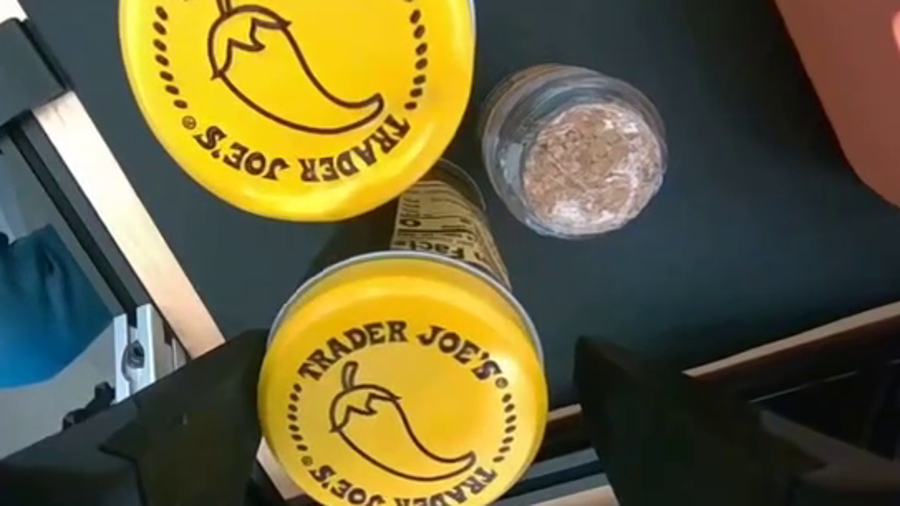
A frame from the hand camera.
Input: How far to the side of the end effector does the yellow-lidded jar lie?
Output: 0.3 inches to the left
